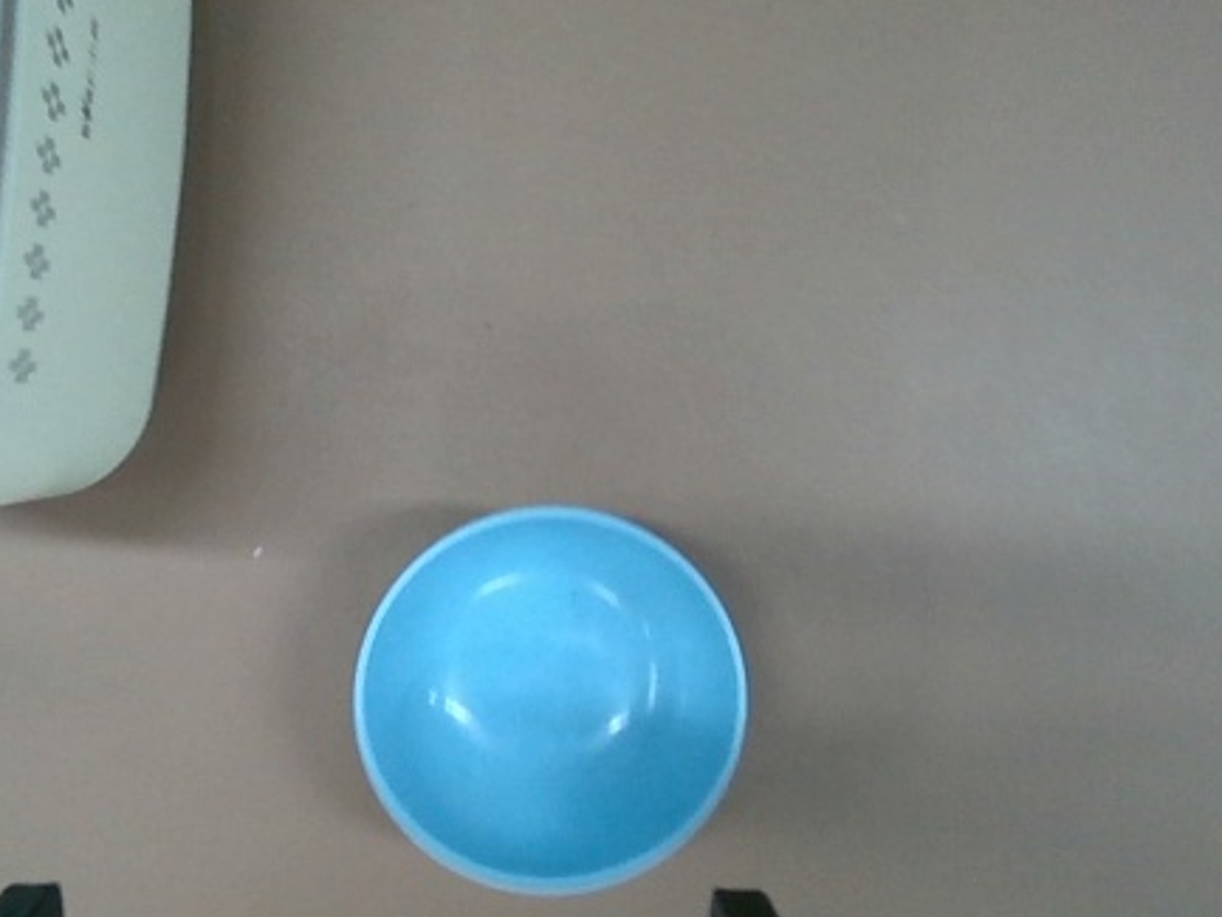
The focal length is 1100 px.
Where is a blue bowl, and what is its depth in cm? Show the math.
Position in the image: (548, 698)
Endpoints: (357, 701), (746, 701)
Size in pixels = 746 - 357 = 389 px
Physical size ≈ 13.8 cm
Distance from the camera = focal length · physical size / size in pixels = 1100 · 13.8 / 389 = 39.0 cm
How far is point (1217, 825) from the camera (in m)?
0.437
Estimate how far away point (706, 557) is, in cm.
43.0
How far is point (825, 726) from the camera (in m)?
0.436
